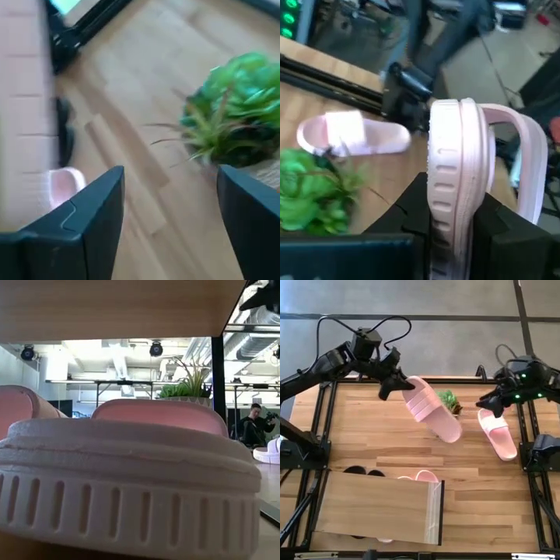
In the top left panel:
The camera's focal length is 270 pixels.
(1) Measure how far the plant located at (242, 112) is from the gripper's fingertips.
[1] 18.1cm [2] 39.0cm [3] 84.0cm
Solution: [1] 18.1cm
